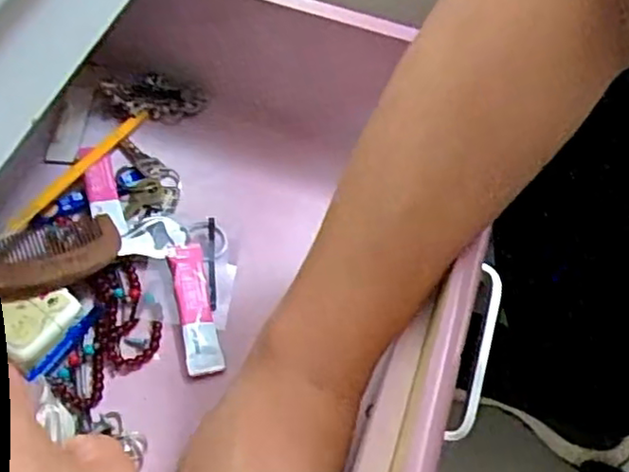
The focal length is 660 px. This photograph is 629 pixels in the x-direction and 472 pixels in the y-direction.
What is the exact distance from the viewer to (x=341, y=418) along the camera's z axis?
0.291 metres

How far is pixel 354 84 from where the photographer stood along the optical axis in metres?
0.430

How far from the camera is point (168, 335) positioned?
0.385 m

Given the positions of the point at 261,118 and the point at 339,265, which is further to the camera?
the point at 261,118

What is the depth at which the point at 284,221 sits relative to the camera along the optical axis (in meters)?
0.441

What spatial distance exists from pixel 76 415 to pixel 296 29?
260 mm

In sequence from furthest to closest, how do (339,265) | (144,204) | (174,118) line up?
(174,118) → (144,204) → (339,265)

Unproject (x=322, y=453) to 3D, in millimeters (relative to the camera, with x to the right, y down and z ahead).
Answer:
(3, 94, 286)

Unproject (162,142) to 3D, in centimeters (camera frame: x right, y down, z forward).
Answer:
(-10.7, -6.5, 46.4)

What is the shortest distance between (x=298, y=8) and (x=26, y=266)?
0.720ft

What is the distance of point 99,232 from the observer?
1.314 ft

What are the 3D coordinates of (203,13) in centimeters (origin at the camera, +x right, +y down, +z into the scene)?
(-7.2, -14.3, 42.6)

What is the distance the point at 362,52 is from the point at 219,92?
11.6 centimetres

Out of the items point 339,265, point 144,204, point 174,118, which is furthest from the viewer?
point 174,118

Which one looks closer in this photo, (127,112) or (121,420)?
(121,420)

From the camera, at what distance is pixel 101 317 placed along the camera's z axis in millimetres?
384

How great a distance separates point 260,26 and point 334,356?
0.746ft

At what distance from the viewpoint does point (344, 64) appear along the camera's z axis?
421 millimetres

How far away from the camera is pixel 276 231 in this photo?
17.22 inches

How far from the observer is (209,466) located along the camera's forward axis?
0.283m

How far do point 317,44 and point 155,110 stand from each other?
133mm

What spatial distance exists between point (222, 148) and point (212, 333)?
5.71 inches

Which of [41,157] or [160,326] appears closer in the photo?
[160,326]
